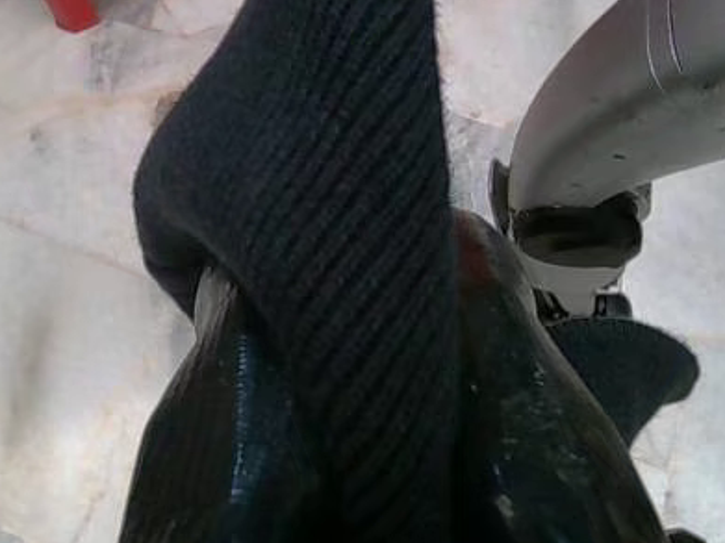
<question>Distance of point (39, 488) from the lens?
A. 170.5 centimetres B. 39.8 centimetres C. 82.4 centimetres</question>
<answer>C</answer>
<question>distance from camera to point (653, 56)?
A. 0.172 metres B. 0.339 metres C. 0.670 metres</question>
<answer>B</answer>
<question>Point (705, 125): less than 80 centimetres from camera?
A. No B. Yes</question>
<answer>B</answer>
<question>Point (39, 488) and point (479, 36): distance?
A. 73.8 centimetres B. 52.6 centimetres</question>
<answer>A</answer>
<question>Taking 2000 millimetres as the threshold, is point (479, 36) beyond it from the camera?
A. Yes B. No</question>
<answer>B</answer>
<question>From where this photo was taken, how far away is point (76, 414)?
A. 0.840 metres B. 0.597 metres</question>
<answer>A</answer>
